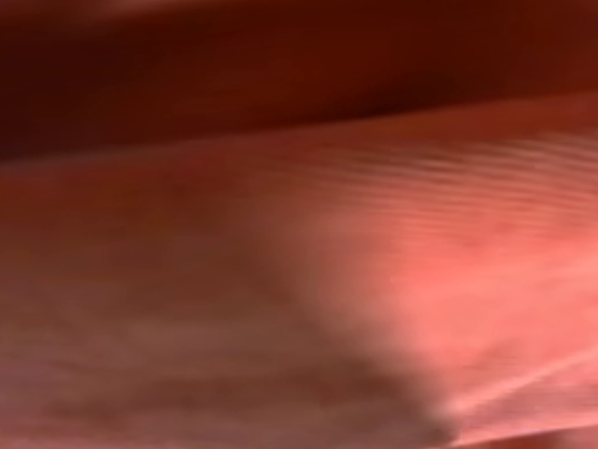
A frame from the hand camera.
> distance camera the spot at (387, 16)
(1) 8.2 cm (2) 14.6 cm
(1) 8.2 cm
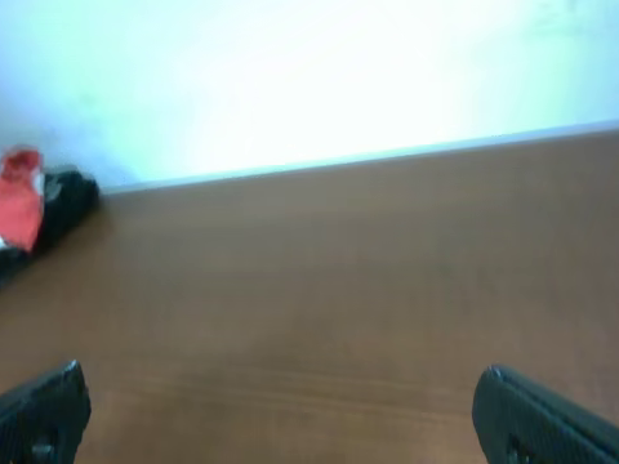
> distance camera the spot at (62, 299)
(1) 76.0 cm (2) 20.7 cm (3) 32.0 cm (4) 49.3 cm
(4) 49.3 cm
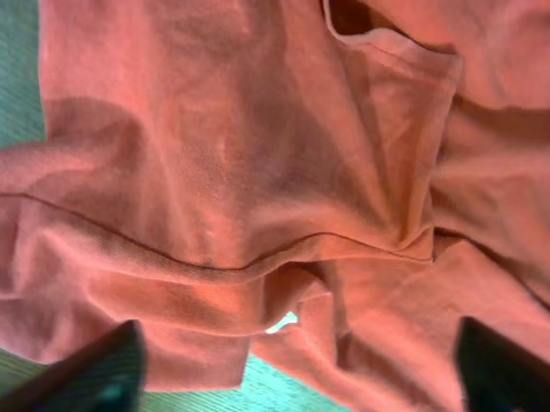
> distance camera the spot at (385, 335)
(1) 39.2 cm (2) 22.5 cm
(2) 22.5 cm
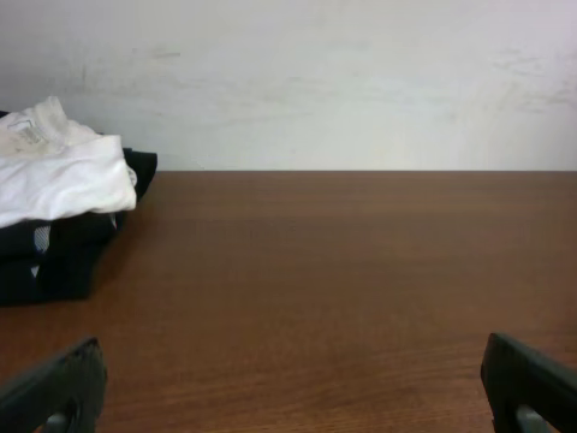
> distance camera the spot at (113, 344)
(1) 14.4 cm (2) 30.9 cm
(2) 30.9 cm
